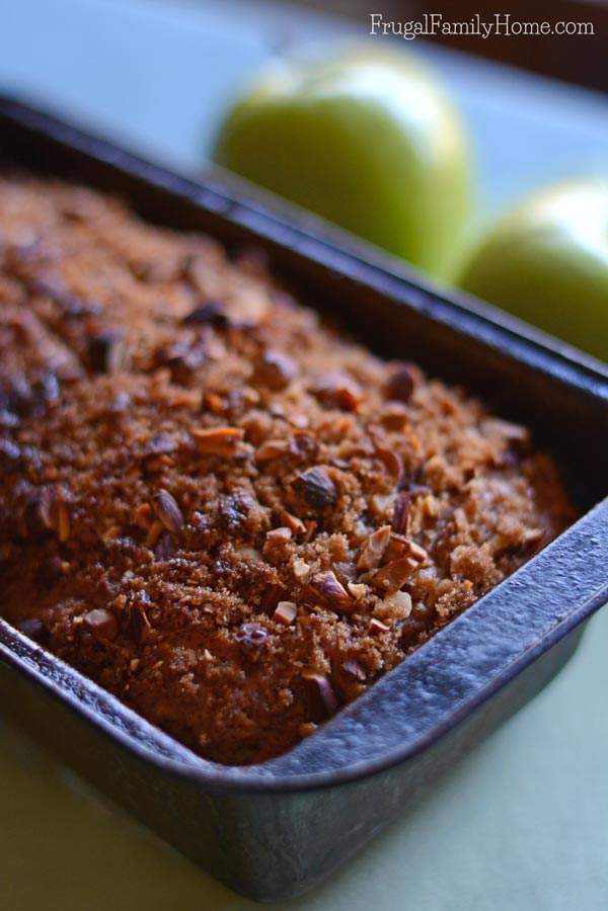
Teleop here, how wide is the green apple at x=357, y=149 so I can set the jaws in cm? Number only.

7.5

